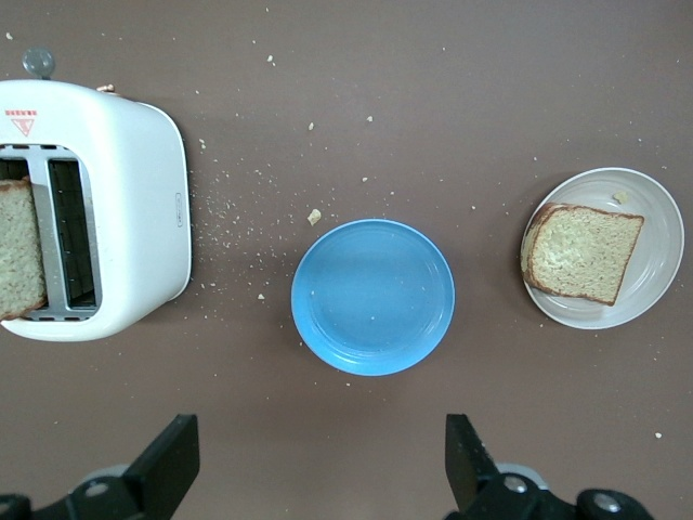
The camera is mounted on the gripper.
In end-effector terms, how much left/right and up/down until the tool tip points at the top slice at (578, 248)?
0.276 meters right, 0.052 meters up.

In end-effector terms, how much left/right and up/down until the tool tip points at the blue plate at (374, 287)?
0.039 meters right, 0.002 meters up.

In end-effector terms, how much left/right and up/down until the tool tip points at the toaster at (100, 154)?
0.192 meters left, 0.136 meters up.

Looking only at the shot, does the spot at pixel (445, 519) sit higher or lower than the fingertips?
Lower.

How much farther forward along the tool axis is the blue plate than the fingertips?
0.362 meters.

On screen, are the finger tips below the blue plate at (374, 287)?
Yes.

